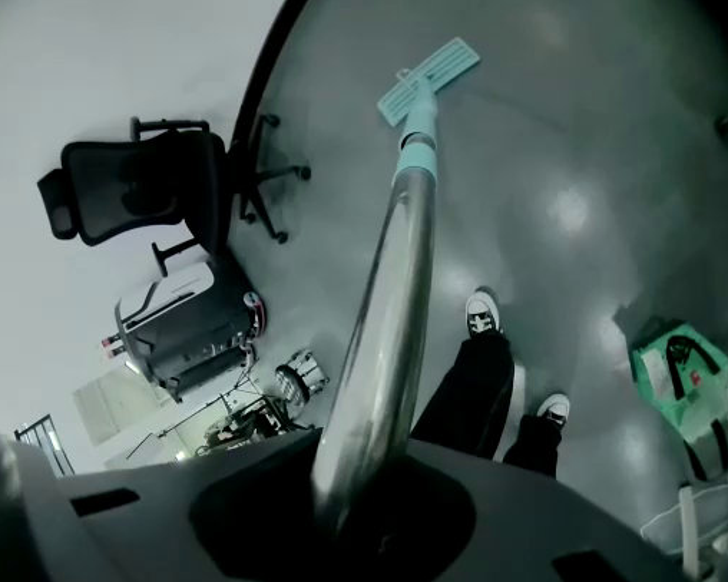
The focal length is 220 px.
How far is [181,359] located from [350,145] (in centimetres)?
169.2

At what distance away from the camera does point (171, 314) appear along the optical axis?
1.197 metres

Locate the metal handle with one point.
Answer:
(393, 275)

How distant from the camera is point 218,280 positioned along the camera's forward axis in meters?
1.533

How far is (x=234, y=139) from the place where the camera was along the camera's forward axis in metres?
1.063

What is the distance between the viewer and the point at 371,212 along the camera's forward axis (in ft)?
2.825

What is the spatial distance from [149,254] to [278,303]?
41.80 inches

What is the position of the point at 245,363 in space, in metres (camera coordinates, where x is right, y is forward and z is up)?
(-1.430, 2.290, -0.858)

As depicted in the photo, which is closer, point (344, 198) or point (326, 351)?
point (344, 198)

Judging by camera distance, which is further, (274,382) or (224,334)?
(274,382)

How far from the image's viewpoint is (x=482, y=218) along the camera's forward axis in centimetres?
63.1

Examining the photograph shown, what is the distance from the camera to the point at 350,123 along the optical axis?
77.9cm

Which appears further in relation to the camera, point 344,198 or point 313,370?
point 313,370

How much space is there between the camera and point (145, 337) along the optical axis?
1014mm

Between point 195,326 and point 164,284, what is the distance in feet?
1.484

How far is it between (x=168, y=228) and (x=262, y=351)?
1.430 m

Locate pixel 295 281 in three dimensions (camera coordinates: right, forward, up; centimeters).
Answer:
(-41.6, 129.2, 6.3)

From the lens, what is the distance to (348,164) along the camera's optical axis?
2.776 ft
